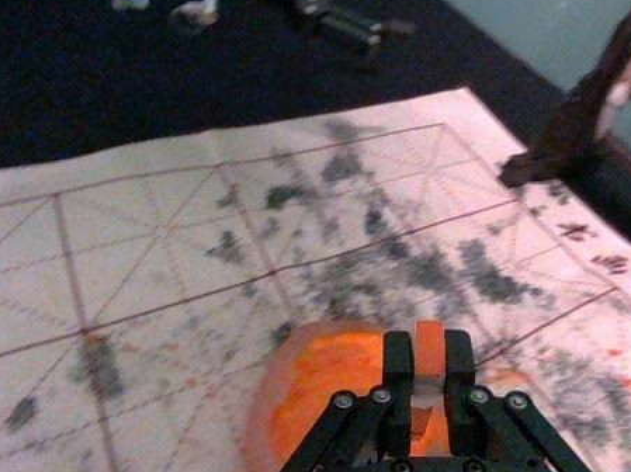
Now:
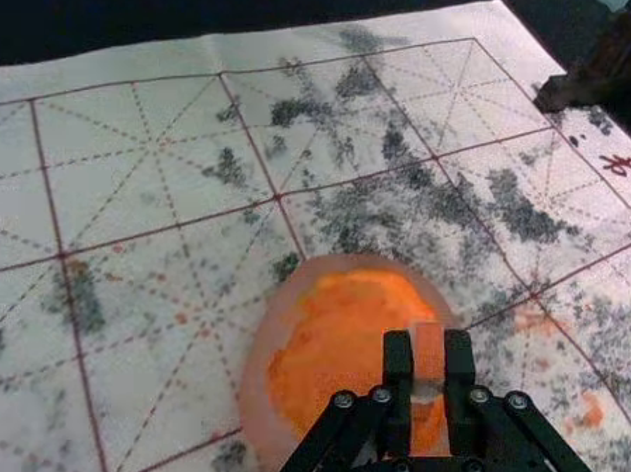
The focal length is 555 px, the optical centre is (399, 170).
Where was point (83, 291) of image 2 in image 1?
[104, 362]
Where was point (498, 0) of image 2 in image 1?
[464, 89]
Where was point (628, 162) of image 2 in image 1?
[583, 228]
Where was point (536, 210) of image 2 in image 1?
[503, 274]
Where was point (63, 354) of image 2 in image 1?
[89, 418]
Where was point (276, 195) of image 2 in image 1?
[271, 271]
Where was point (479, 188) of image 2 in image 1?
[452, 258]
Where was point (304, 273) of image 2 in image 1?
[297, 338]
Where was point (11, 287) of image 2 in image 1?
[42, 360]
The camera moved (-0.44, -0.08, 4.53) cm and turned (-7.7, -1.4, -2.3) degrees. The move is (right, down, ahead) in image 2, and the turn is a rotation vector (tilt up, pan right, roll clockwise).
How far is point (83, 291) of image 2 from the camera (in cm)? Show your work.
In image 1: (104, 362)
Lens distortion: small
Corrected for the turn = (104, 362) rotated by (7.7, 1.4, 2.3) degrees = (125, 269)
Parallax in x = 125 - 83 = 42 px
Pixels from centre = 125 - 399 = -274 px
Depth = (focal length * move right - pixels from centre * move ahead) / parallax = (555 * (-0.44) - (-274) * 4.53) / 42 = (-244.2 - (-1241.22)) / 42 = 997.02 / 42 = 23.7 cm
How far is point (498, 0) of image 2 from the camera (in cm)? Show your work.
In image 1: (464, 89)
Lens distortion: small
Corrected for the turn = (464, 89) rotated by (7.7, 1.4, 2.3) degrees = (485, 14)
Parallax in y = 14 - 0 = 14 px
Pixels from centre = 14 - 170 = -156 px
Depth = (focal length * move down - pixels from centre * move ahead) / parallax = (555 * (-0.08) - (-156) * 4.53) / 14 = (-44.4 - (-706.68)) / 14 = 662.28 / 14 = 47.3 cm
